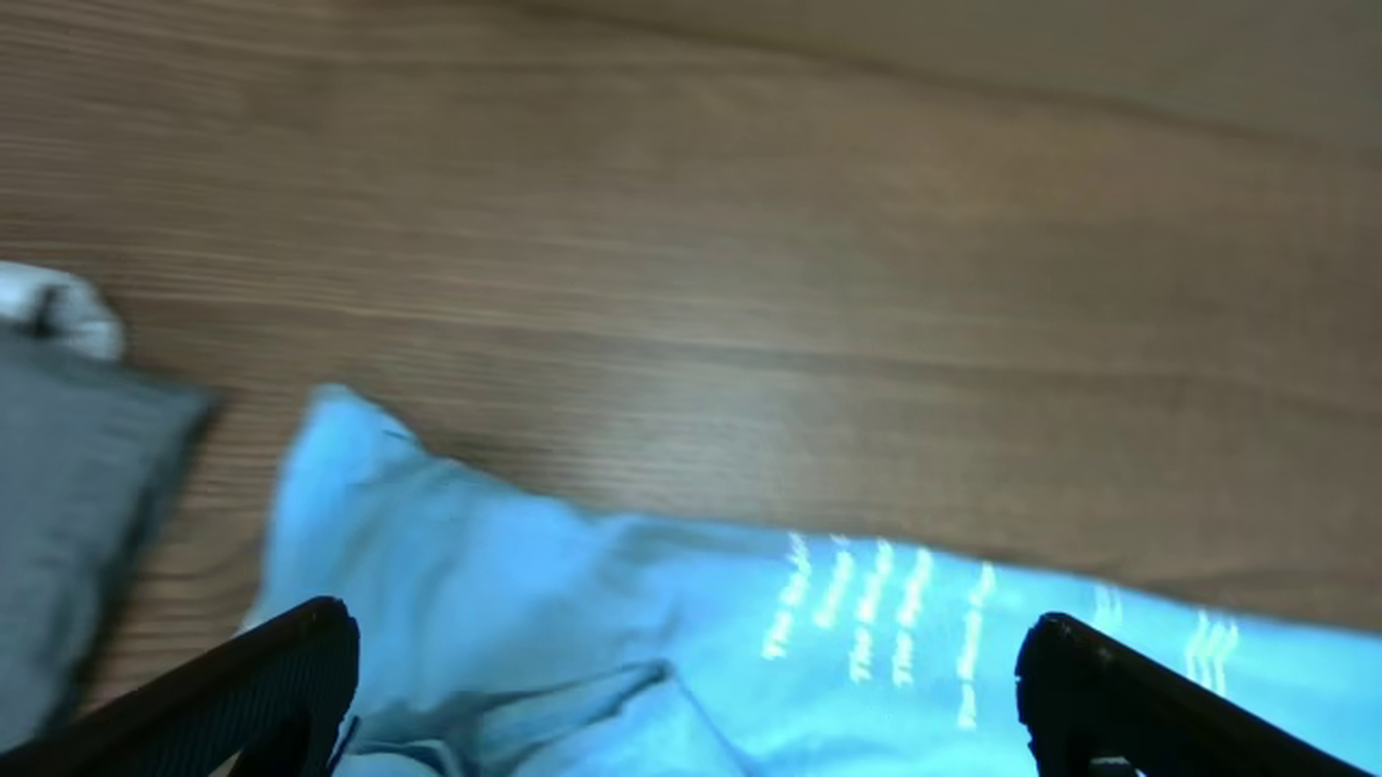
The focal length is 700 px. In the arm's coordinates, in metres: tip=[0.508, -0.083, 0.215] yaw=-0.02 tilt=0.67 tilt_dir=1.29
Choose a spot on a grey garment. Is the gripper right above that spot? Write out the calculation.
Grey garment: pixel (98, 424)
Going straight down, the gripper lands at: (593, 559)
Error right in the image ≈ -0.168 m
Error up in the image ≈ 0.046 m
Image right, in the arm's axes = (cos(yaw), sin(yaw)) = (cos(-0.02), sin(-0.02)) = (1.000, -0.020)
Image up, in the arm's axes = (-sin(yaw), cos(yaw)) = (0.020, 1.000)
Move = error right × image right + error up × image up = -0.168 × (1.000, -0.020) + 0.046 × (0.020, 1.000) = (-0.167, 0.049) m
Target = tip + move = (0.508, -0.083) + (-0.167, 0.049) = (0.341, -0.034) m
Distance to move = √((-0.167)² + 0.049²) = 0.174 m
Lined up (within 0.02 m)? 0.174 ≥ 0.02, so no
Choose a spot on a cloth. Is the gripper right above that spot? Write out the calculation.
Cloth: pixel (597, 644)
Going straight down, the gripper lands at: (593, 559)
Error right in the image ≈ 0.003 m
Error up in the image ≈ -0.035 m
Image right, in the arm's axes = (cos(yaw), sin(yaw)) = (cos(-0.02), sin(-0.02)) = (1.000, -0.020)
Image up, in the arm's axes = (-sin(yaw), cos(yaw)) = (0.020, 1.000)
Move = error right × image right + error up × image up = 0.003 × (1.000, -0.020) + (-0.035) × (0.020, 1.000) = (0.002, -0.035) m
Target = tip + move = (0.508, -0.083) + (0.002, -0.035) = (0.510, -0.118) m
Distance to move = √(0.002² + (-0.035)²) = 0.035 m
Lined up (within 0.02 m)? 0.035 ≥ 0.02, so no
